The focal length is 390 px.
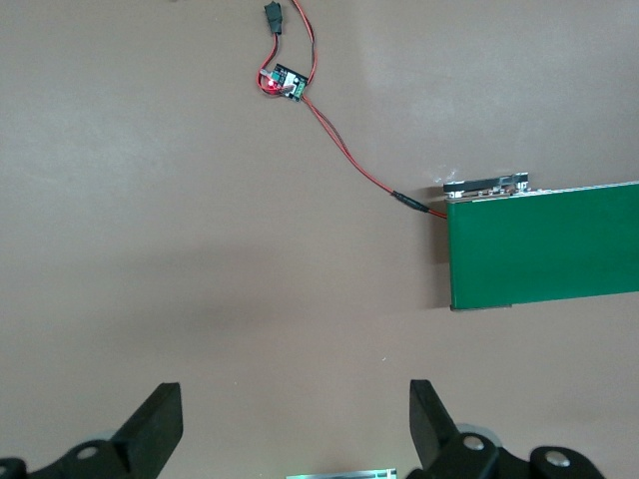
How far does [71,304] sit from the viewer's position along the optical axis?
62.0cm

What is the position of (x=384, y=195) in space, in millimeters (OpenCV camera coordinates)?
(92, -72, 574)

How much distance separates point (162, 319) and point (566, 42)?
0.72m

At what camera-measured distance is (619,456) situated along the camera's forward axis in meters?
0.65

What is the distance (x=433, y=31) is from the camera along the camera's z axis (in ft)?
1.73

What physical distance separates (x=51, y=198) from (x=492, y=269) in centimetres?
65.6

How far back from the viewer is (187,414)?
0.66 metres

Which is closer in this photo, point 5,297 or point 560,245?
point 560,245

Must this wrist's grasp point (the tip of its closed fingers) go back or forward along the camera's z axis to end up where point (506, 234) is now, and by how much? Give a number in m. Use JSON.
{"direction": "forward", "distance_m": 0.347}

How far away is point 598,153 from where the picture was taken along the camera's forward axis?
55.5cm

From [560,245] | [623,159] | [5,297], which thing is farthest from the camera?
[5,297]

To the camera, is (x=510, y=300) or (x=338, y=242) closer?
(x=510, y=300)

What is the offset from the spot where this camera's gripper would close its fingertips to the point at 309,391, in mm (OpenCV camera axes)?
(-12, 184, 477)

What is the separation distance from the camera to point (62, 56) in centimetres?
54.5

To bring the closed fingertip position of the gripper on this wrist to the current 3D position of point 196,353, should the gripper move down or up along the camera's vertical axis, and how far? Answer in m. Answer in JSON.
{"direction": "down", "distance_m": 0.118}

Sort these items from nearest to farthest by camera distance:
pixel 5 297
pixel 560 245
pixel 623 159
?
pixel 560 245
pixel 623 159
pixel 5 297

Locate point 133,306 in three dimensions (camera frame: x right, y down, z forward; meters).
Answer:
(-0.304, 0.101, 0.618)

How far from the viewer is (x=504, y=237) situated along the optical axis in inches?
20.16

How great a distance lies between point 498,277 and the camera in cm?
52.1

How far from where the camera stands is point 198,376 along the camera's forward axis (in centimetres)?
64.1

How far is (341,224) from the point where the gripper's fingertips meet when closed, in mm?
432

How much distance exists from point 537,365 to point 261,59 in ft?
2.09

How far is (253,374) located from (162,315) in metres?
0.18

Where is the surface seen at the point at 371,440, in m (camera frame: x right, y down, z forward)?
(0.084, 0.337, 0.658)

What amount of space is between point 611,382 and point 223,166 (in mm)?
709

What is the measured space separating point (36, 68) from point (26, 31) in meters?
0.05

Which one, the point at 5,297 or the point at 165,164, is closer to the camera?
the point at 165,164
